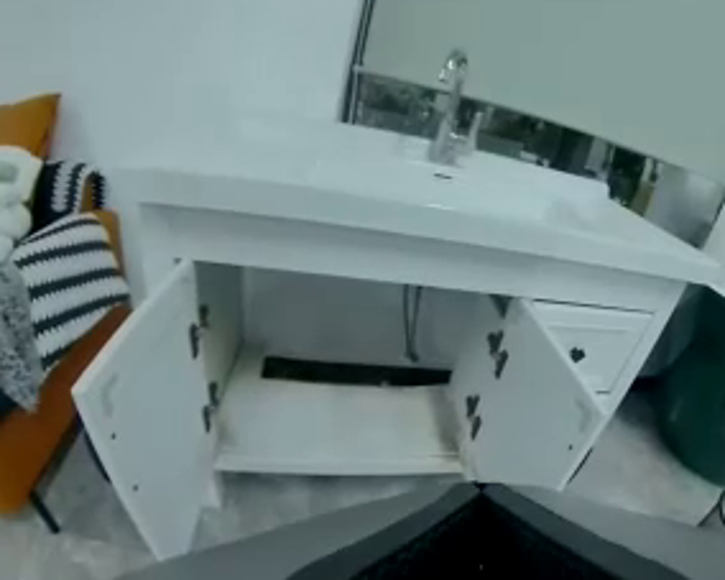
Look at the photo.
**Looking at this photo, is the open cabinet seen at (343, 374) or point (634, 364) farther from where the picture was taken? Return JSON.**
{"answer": "open cabinet seen at (343, 374)"}

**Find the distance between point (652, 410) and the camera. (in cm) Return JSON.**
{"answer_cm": 122.7}

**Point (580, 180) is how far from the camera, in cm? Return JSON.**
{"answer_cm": 92.6}

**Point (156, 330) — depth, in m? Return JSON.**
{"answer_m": 0.503}

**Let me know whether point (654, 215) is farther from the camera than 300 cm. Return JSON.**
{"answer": false}

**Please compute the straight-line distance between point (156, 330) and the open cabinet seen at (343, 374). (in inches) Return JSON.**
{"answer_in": 32.4}

